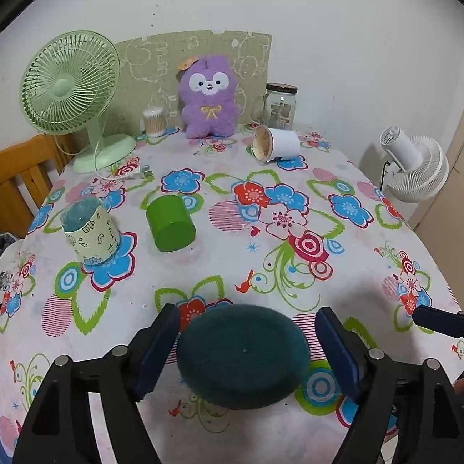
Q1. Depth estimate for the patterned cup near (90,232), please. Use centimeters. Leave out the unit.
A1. 19.6

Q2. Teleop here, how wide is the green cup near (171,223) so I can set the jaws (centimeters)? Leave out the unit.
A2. 4.7

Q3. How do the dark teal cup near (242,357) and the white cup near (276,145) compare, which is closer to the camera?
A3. dark teal cup

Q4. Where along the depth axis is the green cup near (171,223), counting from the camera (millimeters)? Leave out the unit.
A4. 222

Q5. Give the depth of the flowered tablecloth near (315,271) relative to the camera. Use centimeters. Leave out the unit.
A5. 24.9

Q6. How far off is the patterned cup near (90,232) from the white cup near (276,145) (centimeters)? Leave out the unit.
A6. 32.7

